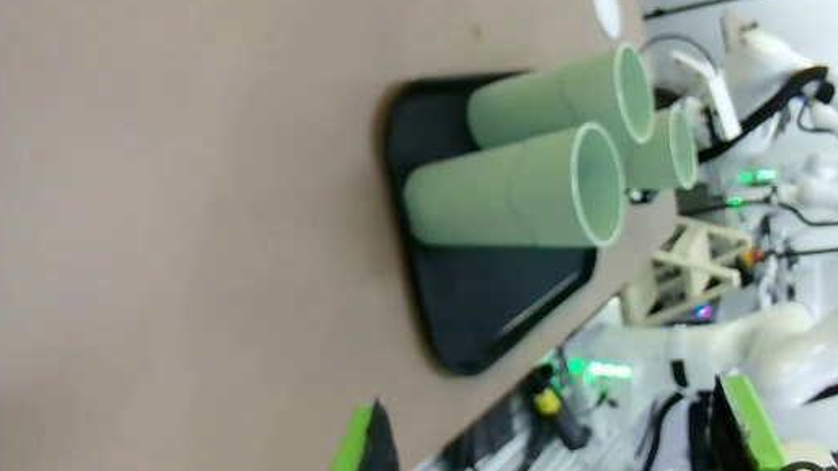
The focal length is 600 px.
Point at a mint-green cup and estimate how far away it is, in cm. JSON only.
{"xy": [548, 192], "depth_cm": 39.0}
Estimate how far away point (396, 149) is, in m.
0.476
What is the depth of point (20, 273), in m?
0.225
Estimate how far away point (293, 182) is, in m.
0.387
